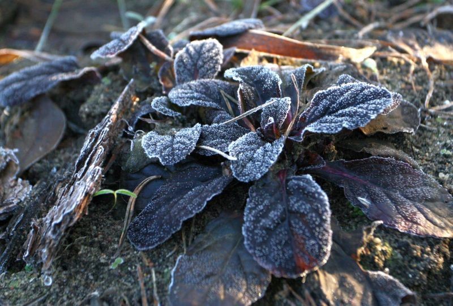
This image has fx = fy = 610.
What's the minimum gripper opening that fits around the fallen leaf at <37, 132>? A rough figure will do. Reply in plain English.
It measures about 23 millimetres.
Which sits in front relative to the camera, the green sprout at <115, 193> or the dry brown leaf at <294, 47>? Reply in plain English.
Looks like the green sprout.
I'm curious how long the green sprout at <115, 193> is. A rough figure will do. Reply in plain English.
Somewhere around 17 millimetres.
